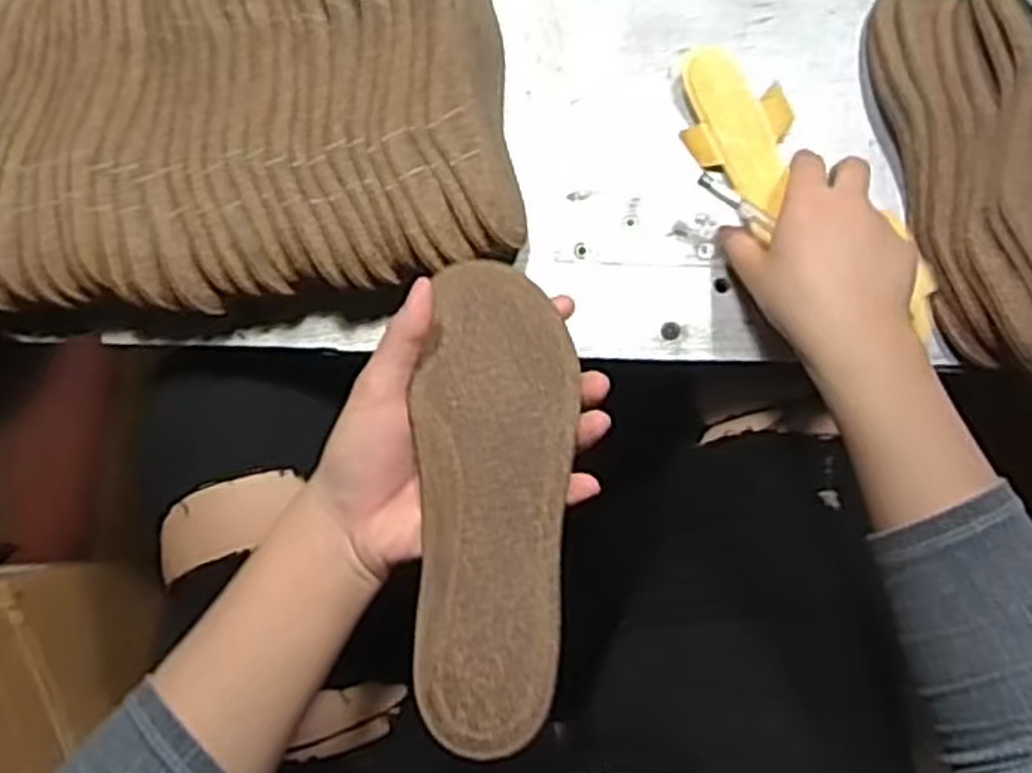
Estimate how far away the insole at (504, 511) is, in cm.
42.2
